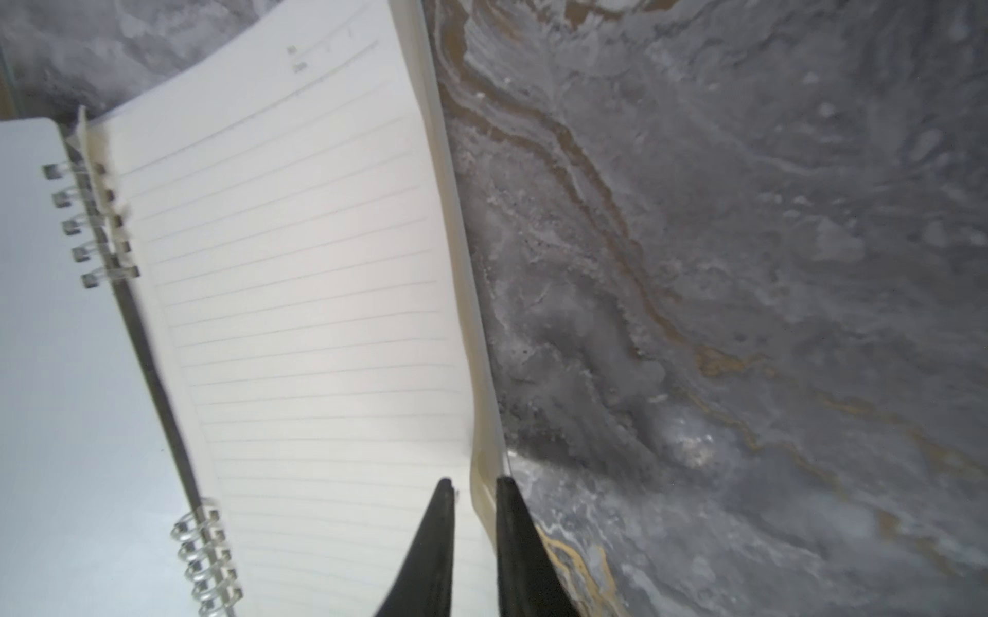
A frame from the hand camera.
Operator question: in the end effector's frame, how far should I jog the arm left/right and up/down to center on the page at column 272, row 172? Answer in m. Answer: 0.066 m to the left and 0.073 m up.
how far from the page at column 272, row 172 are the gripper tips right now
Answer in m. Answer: Around 0.112 m.
